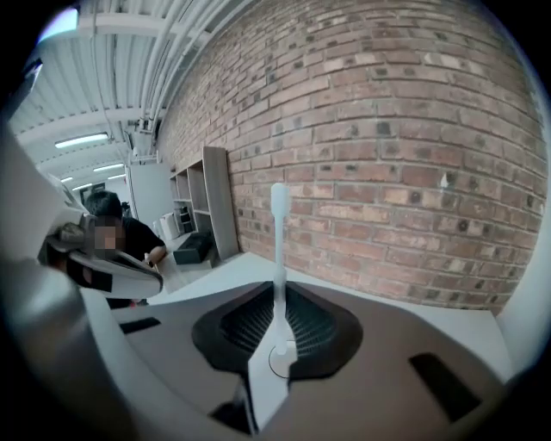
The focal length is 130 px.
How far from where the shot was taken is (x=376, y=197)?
1.001 ft

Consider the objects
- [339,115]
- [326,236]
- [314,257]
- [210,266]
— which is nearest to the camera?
[339,115]

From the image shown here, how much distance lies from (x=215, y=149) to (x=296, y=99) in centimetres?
43.6

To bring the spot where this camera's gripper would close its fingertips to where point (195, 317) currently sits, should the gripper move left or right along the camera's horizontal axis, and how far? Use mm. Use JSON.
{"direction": "left", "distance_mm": 31}

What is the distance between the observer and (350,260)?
392mm

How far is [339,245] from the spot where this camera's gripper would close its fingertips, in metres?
0.368

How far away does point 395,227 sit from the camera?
0.290 meters

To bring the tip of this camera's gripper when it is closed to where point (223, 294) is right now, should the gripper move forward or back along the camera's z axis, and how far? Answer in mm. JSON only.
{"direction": "back", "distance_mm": 29}

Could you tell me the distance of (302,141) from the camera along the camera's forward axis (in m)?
0.386

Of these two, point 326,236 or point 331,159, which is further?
point 326,236

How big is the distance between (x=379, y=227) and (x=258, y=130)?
55.9 centimetres

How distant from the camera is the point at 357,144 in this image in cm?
29.6

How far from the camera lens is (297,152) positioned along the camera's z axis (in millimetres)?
408

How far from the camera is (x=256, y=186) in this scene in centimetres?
56.0

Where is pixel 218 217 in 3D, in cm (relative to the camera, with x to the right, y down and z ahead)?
(-31.0, -1.1, 64.0)

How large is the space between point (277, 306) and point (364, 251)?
371 millimetres

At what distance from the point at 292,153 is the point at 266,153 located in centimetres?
12.1

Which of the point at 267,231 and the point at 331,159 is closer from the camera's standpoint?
the point at 331,159

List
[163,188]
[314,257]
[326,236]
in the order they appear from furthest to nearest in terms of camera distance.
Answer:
[163,188]
[314,257]
[326,236]

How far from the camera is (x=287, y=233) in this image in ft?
1.726

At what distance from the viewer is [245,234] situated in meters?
0.709

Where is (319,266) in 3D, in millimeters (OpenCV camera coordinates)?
(160, 180, 472)

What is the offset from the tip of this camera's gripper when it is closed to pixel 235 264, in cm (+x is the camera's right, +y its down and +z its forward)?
(-20.6, 17.3, 50.8)

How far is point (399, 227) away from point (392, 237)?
0.034 meters

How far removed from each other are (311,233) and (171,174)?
1292 mm

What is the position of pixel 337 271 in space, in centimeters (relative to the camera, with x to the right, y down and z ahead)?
(21.4, 18.9, 43.2)

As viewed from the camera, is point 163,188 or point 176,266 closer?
point 176,266
